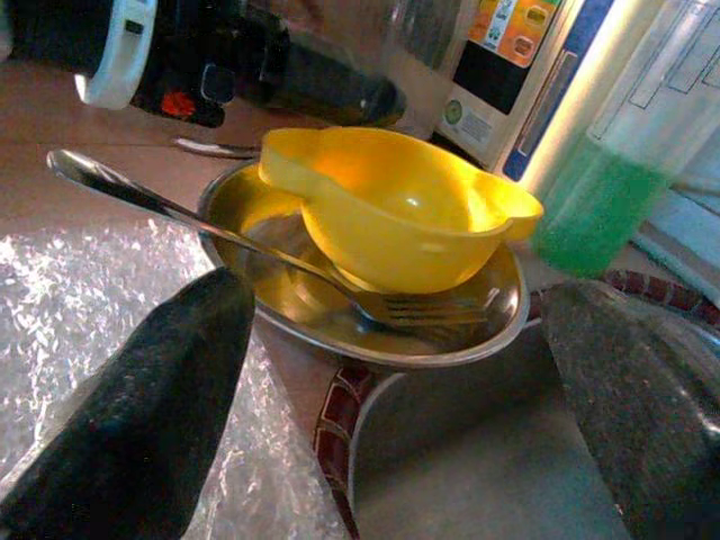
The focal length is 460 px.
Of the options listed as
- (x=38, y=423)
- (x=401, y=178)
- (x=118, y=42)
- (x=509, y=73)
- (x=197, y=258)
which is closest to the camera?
(x=38, y=423)

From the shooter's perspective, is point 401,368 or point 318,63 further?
point 318,63

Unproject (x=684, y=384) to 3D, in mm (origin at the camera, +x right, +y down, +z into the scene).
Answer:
(46, 17, 62)

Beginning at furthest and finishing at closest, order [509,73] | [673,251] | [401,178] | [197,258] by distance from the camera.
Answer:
[673,251] > [509,73] > [401,178] > [197,258]

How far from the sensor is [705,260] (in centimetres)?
38.3

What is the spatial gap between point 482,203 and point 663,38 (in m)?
0.127

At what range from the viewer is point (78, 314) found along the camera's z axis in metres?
0.158

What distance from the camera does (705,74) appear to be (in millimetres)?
231

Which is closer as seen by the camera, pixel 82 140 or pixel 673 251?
pixel 82 140

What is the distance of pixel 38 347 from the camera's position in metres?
0.145

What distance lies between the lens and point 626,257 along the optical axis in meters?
0.351

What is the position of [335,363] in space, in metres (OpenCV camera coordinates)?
(-0.009, 0.043, 0.195)

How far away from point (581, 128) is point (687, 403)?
26.8 centimetres

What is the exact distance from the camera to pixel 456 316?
0.224 metres

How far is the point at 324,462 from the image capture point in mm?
160

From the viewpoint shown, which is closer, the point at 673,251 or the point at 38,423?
the point at 38,423

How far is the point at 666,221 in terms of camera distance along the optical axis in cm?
40.5

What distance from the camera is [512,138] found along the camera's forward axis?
328mm

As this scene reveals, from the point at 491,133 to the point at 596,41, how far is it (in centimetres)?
9.1

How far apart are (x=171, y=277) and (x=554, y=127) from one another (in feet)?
0.842

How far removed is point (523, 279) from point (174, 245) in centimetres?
16.8

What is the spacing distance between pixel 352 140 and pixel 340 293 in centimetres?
8.6

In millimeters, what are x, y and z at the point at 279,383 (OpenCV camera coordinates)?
(-27, 42, 159)
